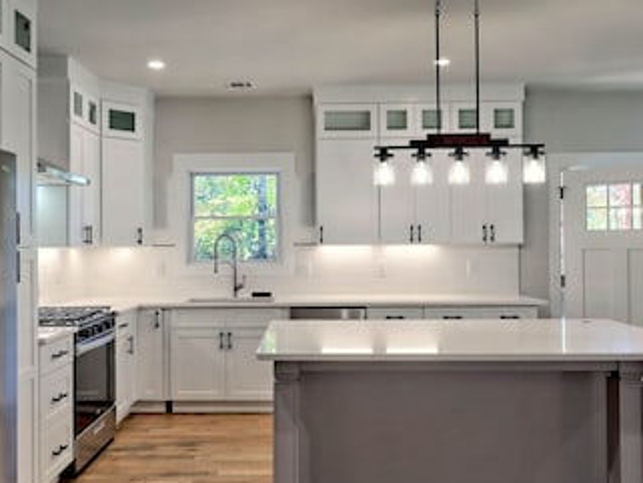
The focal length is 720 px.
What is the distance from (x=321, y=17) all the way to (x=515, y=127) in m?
2.41

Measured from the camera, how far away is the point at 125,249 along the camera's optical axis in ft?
19.8

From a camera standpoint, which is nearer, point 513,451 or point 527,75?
point 513,451

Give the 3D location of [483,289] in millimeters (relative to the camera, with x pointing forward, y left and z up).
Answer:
(6071, -1346, -399)

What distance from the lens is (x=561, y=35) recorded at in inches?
174

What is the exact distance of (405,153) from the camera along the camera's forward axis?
5.82 m

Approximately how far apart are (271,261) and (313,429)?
2.79 metres

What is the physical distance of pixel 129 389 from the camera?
16.9ft

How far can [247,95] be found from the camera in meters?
5.97

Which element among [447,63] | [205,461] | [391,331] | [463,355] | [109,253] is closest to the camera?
[463,355]

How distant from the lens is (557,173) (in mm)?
6037

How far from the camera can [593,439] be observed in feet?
11.1

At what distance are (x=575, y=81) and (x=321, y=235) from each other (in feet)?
7.60

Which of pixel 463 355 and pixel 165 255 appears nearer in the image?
pixel 463 355

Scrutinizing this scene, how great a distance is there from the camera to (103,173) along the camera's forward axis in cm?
541

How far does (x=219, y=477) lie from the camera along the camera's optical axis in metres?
3.98

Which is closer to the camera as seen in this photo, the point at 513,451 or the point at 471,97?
the point at 513,451

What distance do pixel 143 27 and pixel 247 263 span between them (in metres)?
2.44

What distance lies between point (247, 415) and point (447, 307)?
170 centimetres

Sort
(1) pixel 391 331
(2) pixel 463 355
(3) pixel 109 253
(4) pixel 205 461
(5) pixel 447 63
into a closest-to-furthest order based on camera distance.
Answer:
(2) pixel 463 355, (1) pixel 391 331, (4) pixel 205 461, (5) pixel 447 63, (3) pixel 109 253

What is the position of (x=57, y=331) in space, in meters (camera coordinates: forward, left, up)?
(3.71, 1.38, -0.47)

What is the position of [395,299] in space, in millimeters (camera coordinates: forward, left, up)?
(5623, -570, -449)

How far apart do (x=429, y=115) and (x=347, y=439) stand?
3179mm
